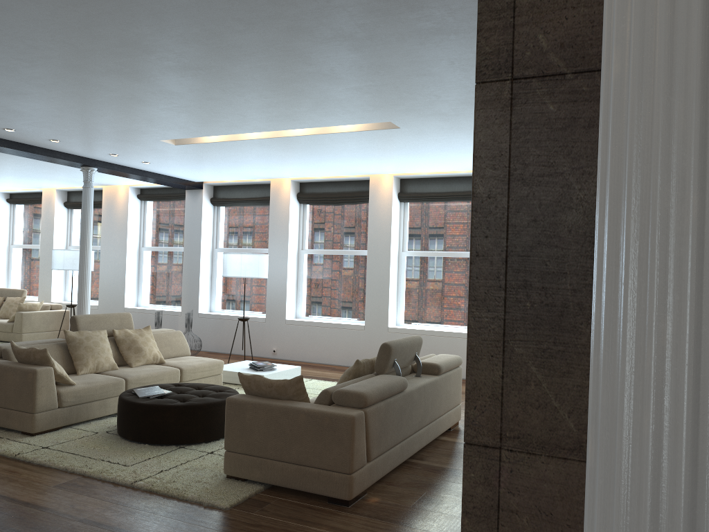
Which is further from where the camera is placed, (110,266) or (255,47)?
(110,266)

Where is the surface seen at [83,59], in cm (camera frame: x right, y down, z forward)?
(-200, -153, 454)

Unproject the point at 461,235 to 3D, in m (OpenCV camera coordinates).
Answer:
(1.63, -0.47, 9.33)

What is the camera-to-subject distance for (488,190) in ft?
5.58

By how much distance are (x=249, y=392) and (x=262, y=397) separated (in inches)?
4.3

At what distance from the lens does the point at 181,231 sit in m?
11.7

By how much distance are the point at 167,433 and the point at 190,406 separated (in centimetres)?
27

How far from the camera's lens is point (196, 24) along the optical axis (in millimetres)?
3819

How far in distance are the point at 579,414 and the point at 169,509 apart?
2984 millimetres

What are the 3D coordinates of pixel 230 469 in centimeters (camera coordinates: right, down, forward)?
(-86, 141, 426)

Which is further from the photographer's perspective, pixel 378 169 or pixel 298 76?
pixel 378 169

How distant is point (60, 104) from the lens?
19.3 feet

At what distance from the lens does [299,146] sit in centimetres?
745

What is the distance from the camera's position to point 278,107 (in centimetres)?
568

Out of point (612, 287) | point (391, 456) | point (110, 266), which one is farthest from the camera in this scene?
point (110, 266)

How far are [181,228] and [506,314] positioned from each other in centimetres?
1072

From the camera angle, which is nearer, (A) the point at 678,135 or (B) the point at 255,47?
(A) the point at 678,135

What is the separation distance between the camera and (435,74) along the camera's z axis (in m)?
4.61

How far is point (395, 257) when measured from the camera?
31.5ft

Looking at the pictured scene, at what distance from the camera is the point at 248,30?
12.8 ft

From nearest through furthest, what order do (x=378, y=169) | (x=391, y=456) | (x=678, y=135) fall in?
(x=678, y=135), (x=391, y=456), (x=378, y=169)

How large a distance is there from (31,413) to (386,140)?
4.44 meters

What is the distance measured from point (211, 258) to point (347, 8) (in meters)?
8.30
